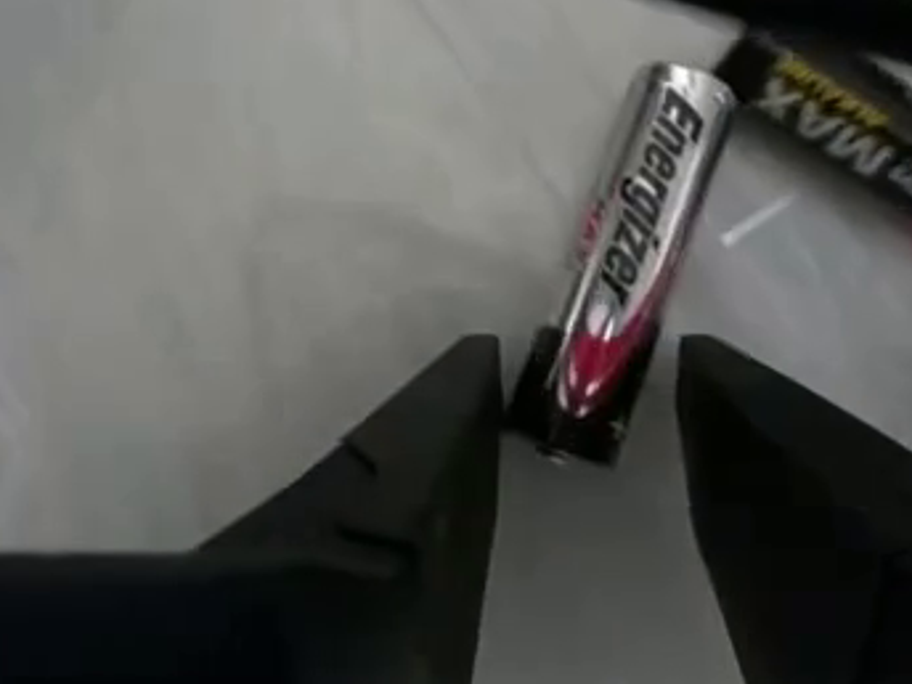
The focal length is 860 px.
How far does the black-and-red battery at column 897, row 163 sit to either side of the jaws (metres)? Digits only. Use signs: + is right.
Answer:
+0.038
